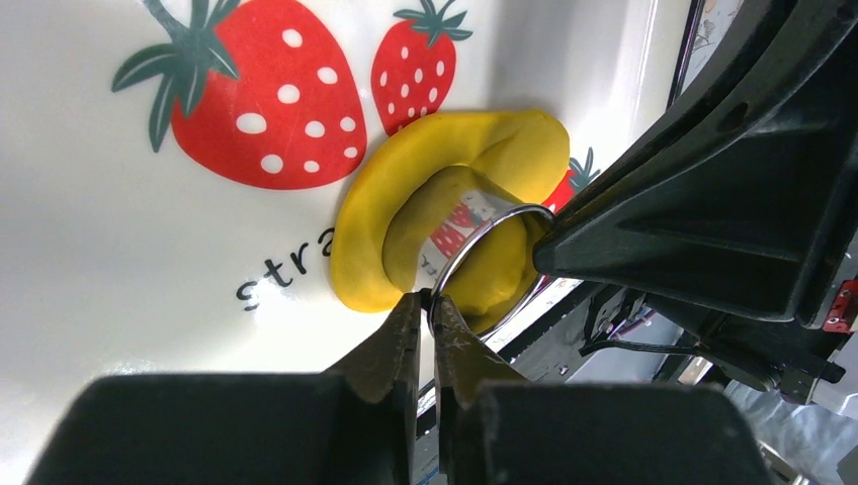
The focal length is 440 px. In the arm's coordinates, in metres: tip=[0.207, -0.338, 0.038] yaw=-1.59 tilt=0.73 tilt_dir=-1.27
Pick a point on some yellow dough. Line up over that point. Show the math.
Yellow dough: pixel (510, 146)
Going straight down, the gripper lands at: (398, 278)
Error right in the image ≈ 0.062 m
Error up in the image ≈ 0.031 m
Image right, in the arm's axes = (cos(yaw), sin(yaw)) = (cos(-1.59), sin(-1.59)) = (-0.019, -1.000)
Image up, in the arm's axes = (-sin(yaw), cos(yaw)) = (1.000, -0.019)
Move = error right × image right + error up × image up = 0.062 × (-0.019, -1.000) + 0.031 × (1.000, -0.019) = (0.030, -0.063) m
Goal = tip + move = (0.207, -0.338) + (0.030, -0.063) = (0.237, -0.401) m
Distance to move = √(0.030² + (-0.063)²) = 0.070 m
Lined up to begin with (within 0.02 m)? 0.070 ≥ 0.02, so no
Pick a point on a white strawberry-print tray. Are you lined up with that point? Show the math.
White strawberry-print tray: pixel (197, 113)
Going straight down, the gripper lands at: (398, 278)
Error right in the image ≈ -0.045 m
Error up in the image ≈ 0.069 m
Image right, in the arm's axes = (cos(yaw), sin(yaw)) = (cos(-1.59), sin(-1.59)) = (-0.019, -1.000)
Image up, in the arm's axes = (-sin(yaw), cos(yaw)) = (1.000, -0.019)
Move = error right × image right + error up × image up = -0.045 × (-0.019, -1.000) + 0.069 × (1.000, -0.019) = (0.070, 0.044) m
Goal = tip + move = (0.207, -0.338) + (0.070, 0.044) = (0.277, -0.294) m
Distance to move = √(0.070² + 0.044²) = 0.083 m
Lined up (within 0.02 m)? 0.083 ≥ 0.02, so no
